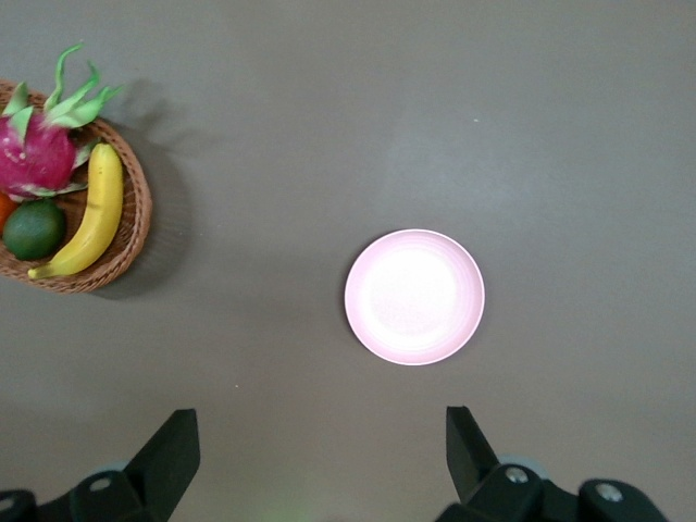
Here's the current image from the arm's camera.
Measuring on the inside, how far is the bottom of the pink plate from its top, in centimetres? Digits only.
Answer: 1.5
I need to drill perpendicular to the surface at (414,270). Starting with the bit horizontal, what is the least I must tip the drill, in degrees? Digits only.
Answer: 87
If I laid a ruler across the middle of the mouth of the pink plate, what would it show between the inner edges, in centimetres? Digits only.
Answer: 18.3
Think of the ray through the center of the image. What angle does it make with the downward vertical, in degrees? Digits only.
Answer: 8
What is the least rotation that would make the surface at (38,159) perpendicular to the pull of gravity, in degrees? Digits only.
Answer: 53
